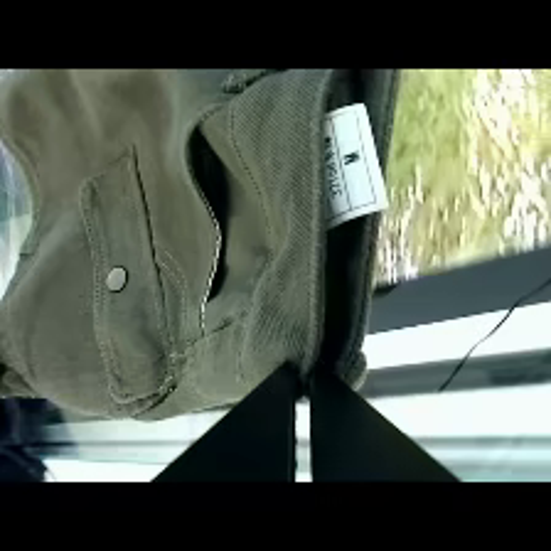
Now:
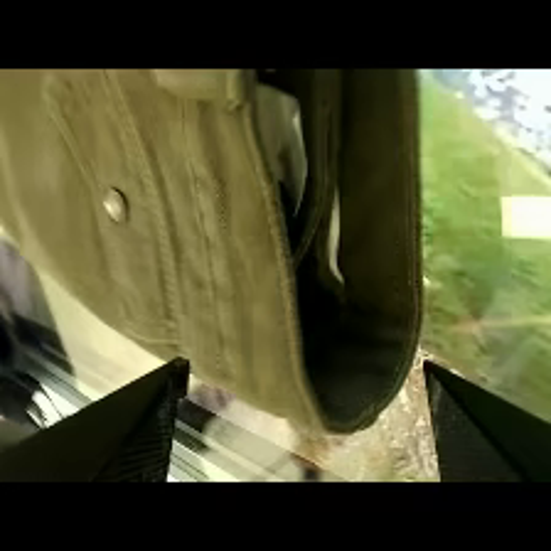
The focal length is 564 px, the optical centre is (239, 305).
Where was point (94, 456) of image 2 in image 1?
on the gripper
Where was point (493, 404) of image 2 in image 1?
on the gripper
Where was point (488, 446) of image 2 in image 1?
on the gripper
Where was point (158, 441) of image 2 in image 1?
on the gripper
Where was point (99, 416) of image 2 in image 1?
on the gripper
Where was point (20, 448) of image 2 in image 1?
on the gripper
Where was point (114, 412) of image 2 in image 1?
on the gripper
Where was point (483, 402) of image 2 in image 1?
on the gripper
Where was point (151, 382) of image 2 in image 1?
on the gripper
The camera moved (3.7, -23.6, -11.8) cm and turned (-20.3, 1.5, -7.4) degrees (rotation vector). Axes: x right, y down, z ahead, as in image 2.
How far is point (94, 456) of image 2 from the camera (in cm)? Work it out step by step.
Match in image 1: it moves with the camera, so can't triangulate
Depth ≈ 10.9 cm
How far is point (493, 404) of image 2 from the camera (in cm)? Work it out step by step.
Match in image 1: it moves with the camera, so can't triangulate
Depth ≈ 13.2 cm
